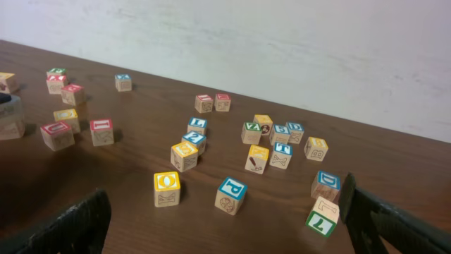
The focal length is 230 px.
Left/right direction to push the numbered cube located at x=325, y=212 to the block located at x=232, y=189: left.
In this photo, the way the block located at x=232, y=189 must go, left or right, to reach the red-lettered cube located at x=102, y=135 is left.
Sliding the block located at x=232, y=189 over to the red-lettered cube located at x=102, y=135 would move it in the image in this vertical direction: up.
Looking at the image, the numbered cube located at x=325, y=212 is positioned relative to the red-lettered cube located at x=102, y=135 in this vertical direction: down.
